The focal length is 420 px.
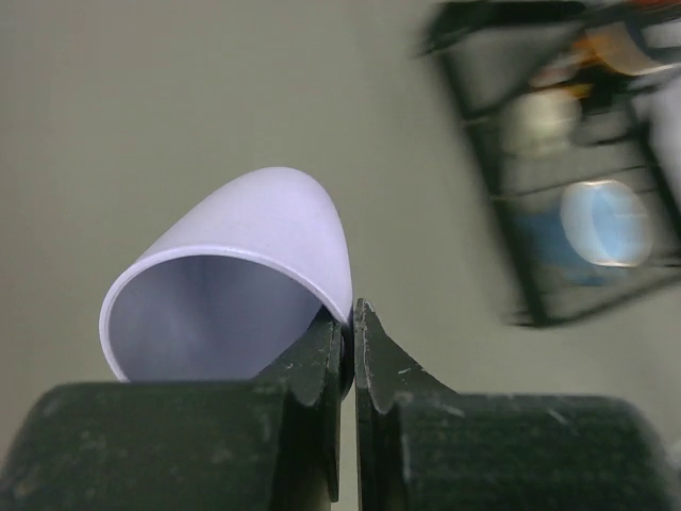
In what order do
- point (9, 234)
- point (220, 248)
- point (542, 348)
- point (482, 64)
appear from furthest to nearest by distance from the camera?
point (482, 64) → point (542, 348) → point (9, 234) → point (220, 248)

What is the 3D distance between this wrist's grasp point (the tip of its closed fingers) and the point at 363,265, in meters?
0.315

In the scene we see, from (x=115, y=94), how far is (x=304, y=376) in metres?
0.456

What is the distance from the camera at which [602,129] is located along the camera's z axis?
0.610 meters

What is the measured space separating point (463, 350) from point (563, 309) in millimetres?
156

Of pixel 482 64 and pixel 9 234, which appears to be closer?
pixel 9 234

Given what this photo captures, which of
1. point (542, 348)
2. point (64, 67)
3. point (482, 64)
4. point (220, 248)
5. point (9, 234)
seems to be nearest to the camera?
point (220, 248)

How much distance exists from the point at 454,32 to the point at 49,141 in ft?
1.522

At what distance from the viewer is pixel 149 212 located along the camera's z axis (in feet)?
1.341

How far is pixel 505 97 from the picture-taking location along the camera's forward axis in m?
0.468

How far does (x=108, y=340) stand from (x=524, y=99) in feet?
1.713

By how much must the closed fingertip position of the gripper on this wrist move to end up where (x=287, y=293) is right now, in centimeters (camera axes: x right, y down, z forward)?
(-2.7, -0.3, 3.6)

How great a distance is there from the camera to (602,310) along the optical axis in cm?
55.4

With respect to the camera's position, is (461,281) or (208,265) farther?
(461,281)

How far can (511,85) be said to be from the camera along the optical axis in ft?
1.900

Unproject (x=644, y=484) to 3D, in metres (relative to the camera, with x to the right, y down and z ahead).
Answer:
(0.021, 0.016, 0.029)

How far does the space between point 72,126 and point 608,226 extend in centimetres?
56.7

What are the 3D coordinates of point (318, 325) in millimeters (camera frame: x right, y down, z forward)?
(-8, 19, 115)

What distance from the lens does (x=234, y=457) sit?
31 mm

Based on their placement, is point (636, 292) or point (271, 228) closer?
point (271, 228)

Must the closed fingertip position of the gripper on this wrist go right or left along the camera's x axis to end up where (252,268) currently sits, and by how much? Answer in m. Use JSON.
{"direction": "left", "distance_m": 0.044}

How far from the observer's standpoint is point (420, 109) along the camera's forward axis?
1.767 feet

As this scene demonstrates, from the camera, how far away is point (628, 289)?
57.0 cm

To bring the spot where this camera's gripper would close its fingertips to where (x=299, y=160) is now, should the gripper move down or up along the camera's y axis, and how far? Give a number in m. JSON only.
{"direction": "up", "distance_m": 0.128}

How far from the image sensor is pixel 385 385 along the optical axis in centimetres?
7.5

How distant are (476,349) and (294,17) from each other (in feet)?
1.510

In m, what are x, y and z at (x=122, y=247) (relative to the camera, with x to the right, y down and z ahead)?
(-0.213, -0.008, 0.394)
